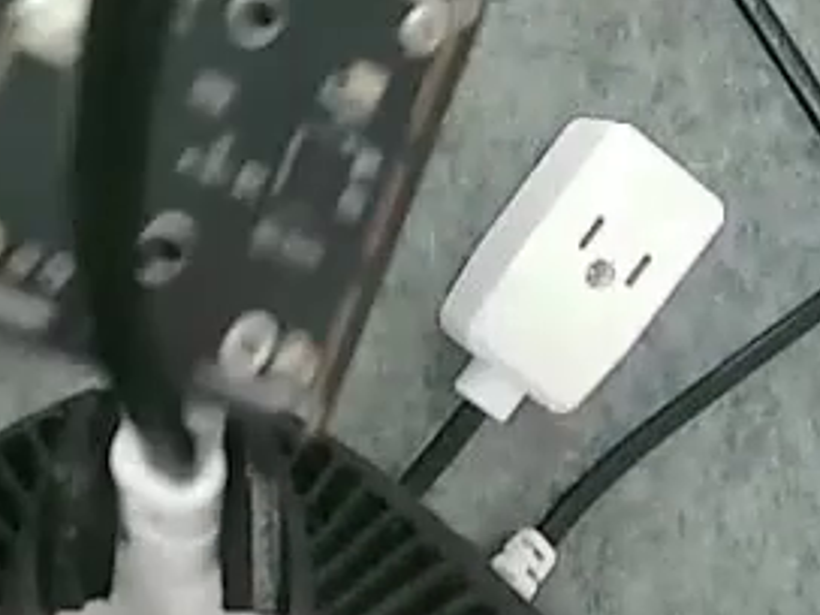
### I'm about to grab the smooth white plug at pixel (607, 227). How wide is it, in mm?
33

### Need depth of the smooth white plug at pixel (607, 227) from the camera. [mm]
249

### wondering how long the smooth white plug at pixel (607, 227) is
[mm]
57

